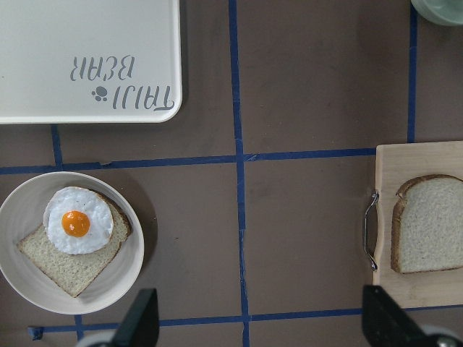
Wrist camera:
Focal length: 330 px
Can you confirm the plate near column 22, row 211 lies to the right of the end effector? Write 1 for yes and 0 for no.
0
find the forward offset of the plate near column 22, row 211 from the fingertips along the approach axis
11.5 inches
